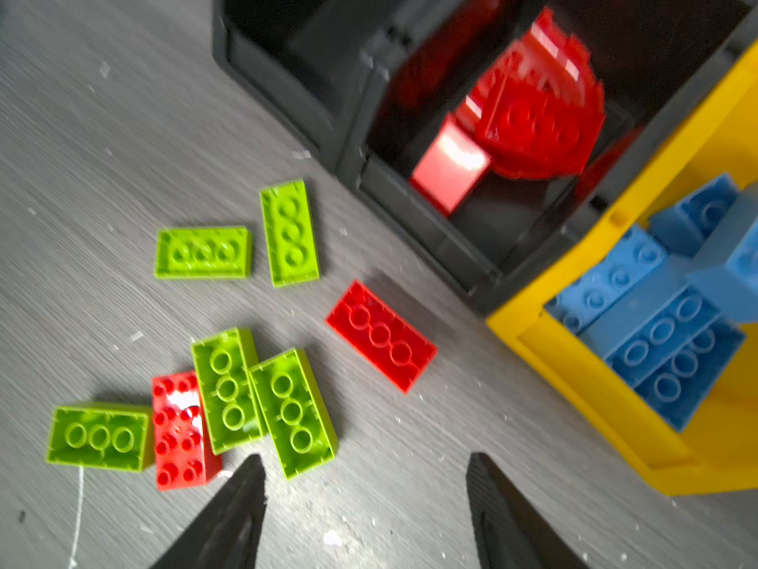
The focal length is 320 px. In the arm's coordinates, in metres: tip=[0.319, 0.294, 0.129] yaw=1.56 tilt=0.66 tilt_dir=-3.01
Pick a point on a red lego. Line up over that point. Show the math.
Red lego: at (453, 164)
Where the gripper would land: (386, 405)
Offset right in the picture ≈ 0.043 m
Offset up in the picture ≈ 0.128 m
Picture right, in the arm's axes = (cos(yaw), sin(yaw)) = (cos(1.56), sin(1.56)) = (0.011, 1.000)
Picture up, in the arm's axes = (-sin(yaw), cos(yaw)) = (-1.000, 0.011)
Move = offset right × picture right + offset up × picture up = 0.043 × (0.011, 1.000) + 0.128 × (-1.000, 0.011) = (-0.128, 0.044) m
Goal = tip + move = (0.319, 0.294) + (-0.128, 0.044) = (0.191, 0.338) m
Length of the move = √((-0.128)² + 0.044²) = 0.135 m
Lined up before the move (within 0.02 m)? 0.135 ≥ 0.02, so no
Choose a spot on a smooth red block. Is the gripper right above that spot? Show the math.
Smooth red block: at (386, 340)
Where the gripper would land: (386, 405)
Offset right in the picture ≈ 0.002 m
Offset up in the picture ≈ 0.038 m
Picture right, in the arm's axes = (cos(yaw), sin(yaw)) = (cos(1.56), sin(1.56)) = (0.011, 1.000)
Picture up, in the arm's axes = (-sin(yaw), cos(yaw)) = (-1.000, 0.011)
Move = offset right × picture right + offset up × picture up = 0.002 × (0.011, 1.000) + 0.038 × (-1.000, 0.011) = (-0.038, 0.002) m
Goal = tip + move = (0.319, 0.294) + (-0.038, 0.002) = (0.281, 0.296) m
Length of the move = √((-0.038)² + 0.002²) = 0.038 m
Lined up (within 0.02 m)? 0.038 ≥ 0.02, so no
